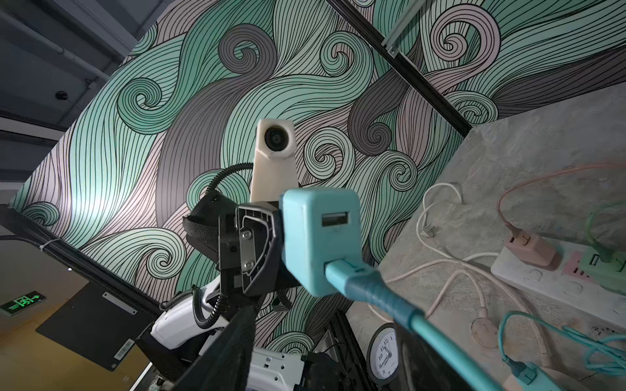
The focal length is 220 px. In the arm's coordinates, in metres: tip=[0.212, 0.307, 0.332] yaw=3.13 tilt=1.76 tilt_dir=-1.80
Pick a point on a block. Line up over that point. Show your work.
Block: at (322, 237)
Where the gripper would land: below the image
Gap right in the image ≈ 0.026 m
Gap up in the image ≈ 0.002 m
Image right, in the arm's axes = (cos(yaw), sin(yaw)) = (cos(3.13), sin(3.13)) = (-1.000, 0.012)
Image up, in the arm's axes = (-sin(yaw), cos(yaw)) = (-0.012, -1.000)
Move = gap right * image right + gap up * image up = 0.026 * (-1.000, 0.012) + 0.002 * (-0.012, -1.000) = (-0.026, -0.002) m
New position = tip + move = (0.212, 0.307) + (-0.026, -0.002) = (0.186, 0.305) m
Length of the move = sqrt((-0.026)^2 + (-0.002)^2) = 0.026 m
Lined up already (within 0.02 m)? 0.026 >= 0.02, so no
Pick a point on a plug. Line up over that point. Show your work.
Plug: at (346, 270)
Where the gripper would land: below the image
Gap right in the image ≈ 0.026 m
Gap up in the image ≈ -0.008 m (as if seen from straight overhead; perspective puts the point's pixel above the landing spot)
Image right, in the arm's axes = (cos(yaw), sin(yaw)) = (cos(3.13), sin(3.13)) = (-1.000, 0.012)
Image up, in the arm's axes = (-sin(yaw), cos(yaw)) = (-0.012, -1.000)
Move = gap right * image right + gap up * image up = 0.026 * (-1.000, 0.012) + (-0.008) * (-0.012, -1.000) = (-0.026, 0.008) m
New position = tip + move = (0.212, 0.307) + (-0.026, 0.008) = (0.186, 0.315) m
Length of the move = sqrt((-0.026)^2 + 0.008^2) = 0.027 m
Lined up already (within 0.02 m)? 0.027 >= 0.02, so no
